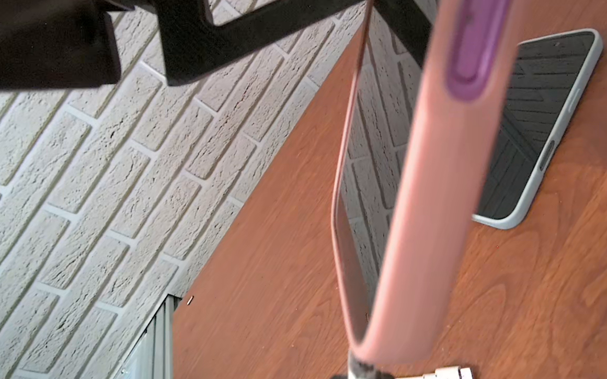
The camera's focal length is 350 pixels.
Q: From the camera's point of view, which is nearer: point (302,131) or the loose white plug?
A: the loose white plug
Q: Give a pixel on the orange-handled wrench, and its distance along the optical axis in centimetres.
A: no orange-handled wrench in this image
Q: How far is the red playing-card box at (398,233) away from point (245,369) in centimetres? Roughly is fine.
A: not found
